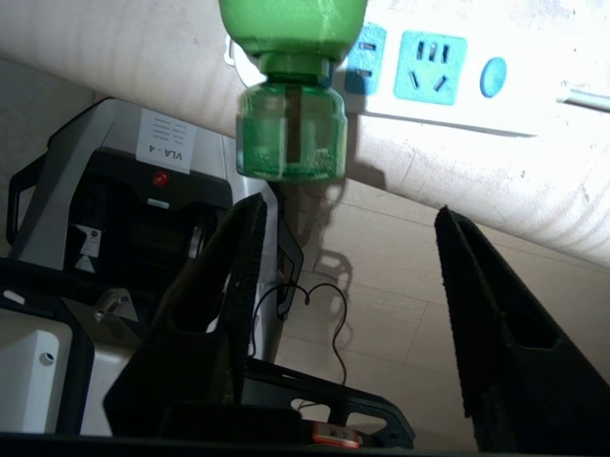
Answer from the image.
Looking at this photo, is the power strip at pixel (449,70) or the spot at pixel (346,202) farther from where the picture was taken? It would be the spot at pixel (346,202).
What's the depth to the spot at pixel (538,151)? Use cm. About 23.8 cm.
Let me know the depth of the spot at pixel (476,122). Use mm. Close to 207 mm.
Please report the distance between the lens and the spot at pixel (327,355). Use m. Roughly 1.144 m.
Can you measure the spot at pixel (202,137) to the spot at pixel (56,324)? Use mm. Best guess: 469 mm.
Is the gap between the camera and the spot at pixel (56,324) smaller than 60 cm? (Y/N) Y
